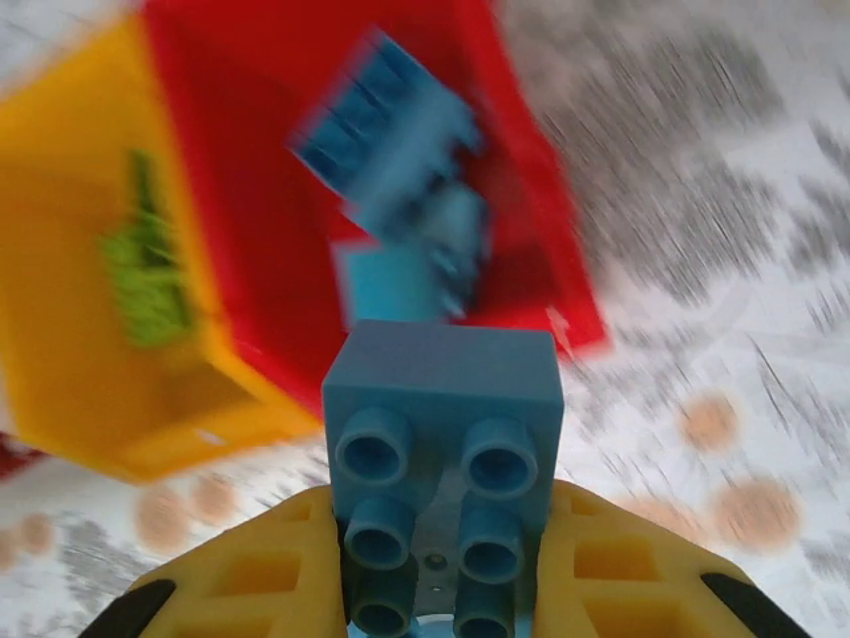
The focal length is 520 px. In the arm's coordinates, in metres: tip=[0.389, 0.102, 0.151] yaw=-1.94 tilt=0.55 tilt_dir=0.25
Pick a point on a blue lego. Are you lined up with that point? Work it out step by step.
Blue lego: pixel (442, 445)
Spot straight below the gripper: (435, 516)
Gap right in the picture ≈ 0.009 m
Gap up in the picture ≈ 0.018 m
Picture right, in the arm's axes = (cos(yaw), sin(yaw)) = (cos(-1.94), sin(-1.94)) = (-0.361, -0.933)
Picture up, in the arm's axes = (-sin(yaw), cos(yaw)) = (0.933, -0.361)
Move = gap right · picture right + gap up · picture up = 0.009 · (-0.361, -0.933) + 0.018 · (0.933, -0.361) = (0.014, -0.015) m
Target = tip + move = (0.389, 0.102) + (0.014, -0.015) = (0.403, 0.087) m
Length of the move = √(0.014² + (-0.015)²) = 0.021 m
Lined up (within 0.02 m)? 0.021 ≥ 0.02, so no
